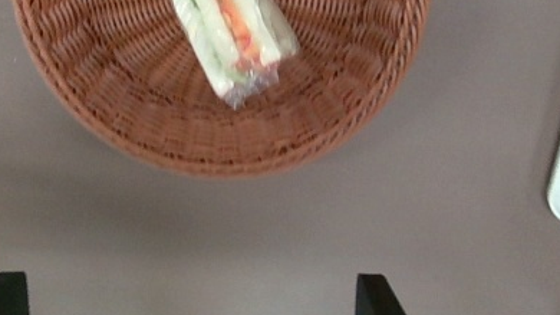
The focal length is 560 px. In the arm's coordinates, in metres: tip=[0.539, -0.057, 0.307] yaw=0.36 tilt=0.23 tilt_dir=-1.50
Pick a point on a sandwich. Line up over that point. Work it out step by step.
Sandwich: pixel (231, 22)
Spot straight below the gripper: (235, 75)
Error right in the image ~ -0.002 m
Error up in the image ~ 0.028 m
Image right, in the arm's axes = (cos(yaw), sin(yaw)) = (cos(0.36), sin(0.36)) = (0.936, 0.352)
Image up, in the arm's axes = (-sin(yaw), cos(yaw)) = (-0.352, 0.936)
Move = error right * image right + error up * image up = -0.002 * (0.936, 0.352) + 0.028 * (-0.352, 0.936) = (-0.012, 0.026) m
Target = tip + move = (0.539, -0.057) + (-0.012, 0.026) = (0.527, -0.031) m
Length of the move = sqrt((-0.012)**2 + 0.026**2) = 0.029 m
Lined up before the move (within 0.02 m)? 0.029 >= 0.02, so no
